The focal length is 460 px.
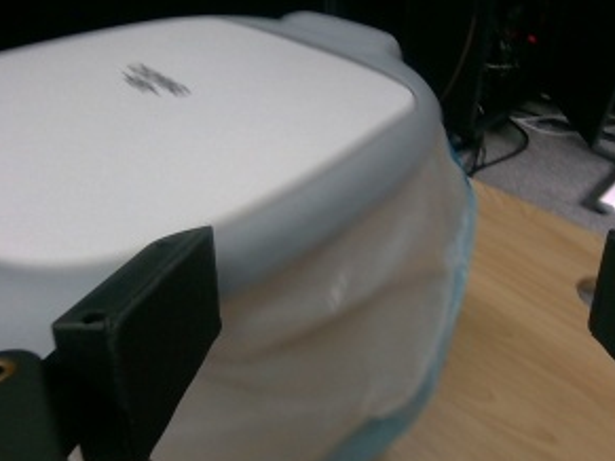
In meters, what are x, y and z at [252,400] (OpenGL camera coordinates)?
(-0.017, -0.053, -0.144)

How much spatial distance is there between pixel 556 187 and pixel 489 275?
1.37m

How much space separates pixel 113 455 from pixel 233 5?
1.54 meters

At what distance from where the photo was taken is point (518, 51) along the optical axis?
1.79m

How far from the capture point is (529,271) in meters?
0.43

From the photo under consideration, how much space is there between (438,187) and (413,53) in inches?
60.39

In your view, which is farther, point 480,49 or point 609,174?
point 609,174

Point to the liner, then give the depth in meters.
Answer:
(334, 328), 0.152 meters

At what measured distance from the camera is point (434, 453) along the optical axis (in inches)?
12.19

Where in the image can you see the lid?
(123,127)

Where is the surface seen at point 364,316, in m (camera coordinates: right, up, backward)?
(0.021, -0.030, -0.161)

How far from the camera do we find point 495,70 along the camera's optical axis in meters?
1.72

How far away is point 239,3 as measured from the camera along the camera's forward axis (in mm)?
1430

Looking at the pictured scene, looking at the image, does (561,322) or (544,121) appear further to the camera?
(544,121)

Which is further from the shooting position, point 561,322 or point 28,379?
point 561,322

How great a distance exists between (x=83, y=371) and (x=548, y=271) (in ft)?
1.50

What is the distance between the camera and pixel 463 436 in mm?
317

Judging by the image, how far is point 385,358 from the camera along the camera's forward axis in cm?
17.7

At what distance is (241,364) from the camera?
0.13 metres
